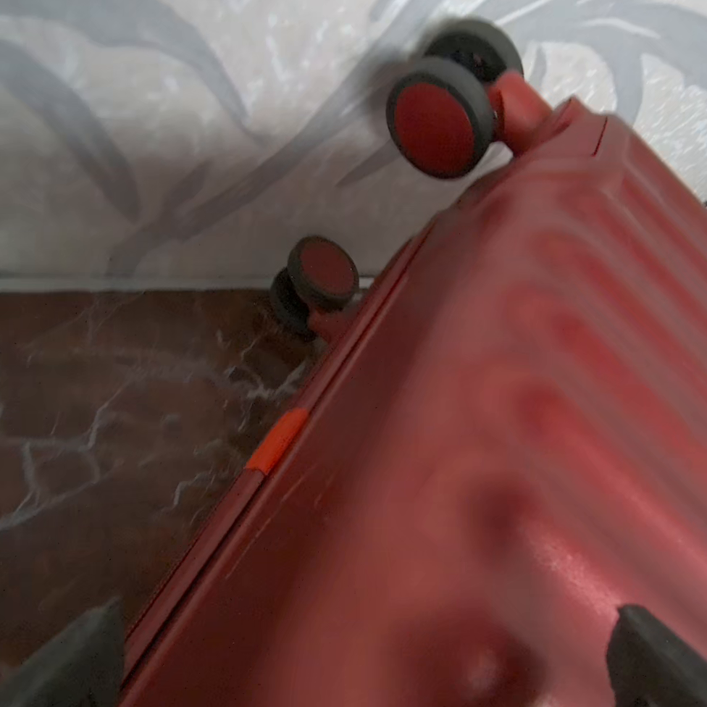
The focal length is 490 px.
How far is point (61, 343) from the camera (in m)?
0.298
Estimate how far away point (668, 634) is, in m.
0.083
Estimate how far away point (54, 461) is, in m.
0.274
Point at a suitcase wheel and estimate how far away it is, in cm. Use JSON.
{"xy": [471, 43], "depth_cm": 25.1}
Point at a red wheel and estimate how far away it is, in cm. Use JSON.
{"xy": [437, 101], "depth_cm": 23.7}
